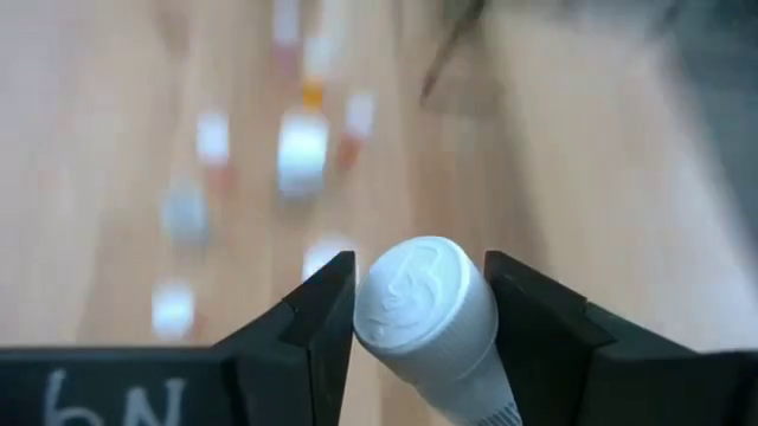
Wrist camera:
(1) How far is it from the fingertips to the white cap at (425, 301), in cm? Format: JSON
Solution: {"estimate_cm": 2.2}
